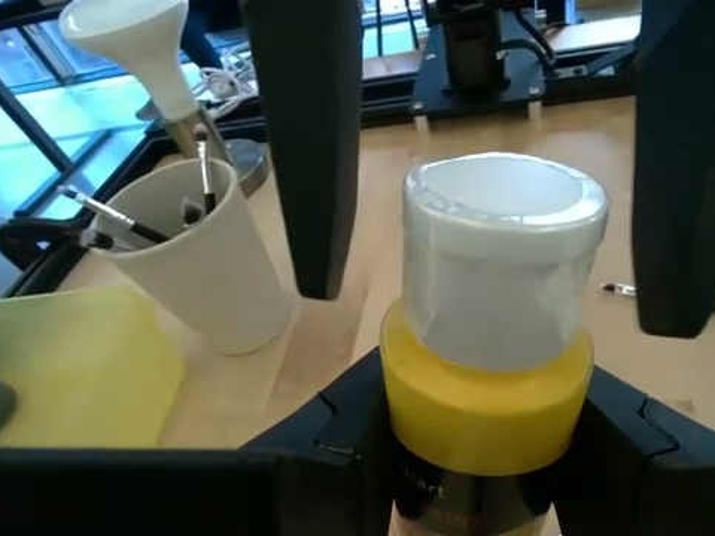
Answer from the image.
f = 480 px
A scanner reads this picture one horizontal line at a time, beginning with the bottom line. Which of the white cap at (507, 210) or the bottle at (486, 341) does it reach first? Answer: the bottle
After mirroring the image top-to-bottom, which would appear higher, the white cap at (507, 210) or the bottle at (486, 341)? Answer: the bottle
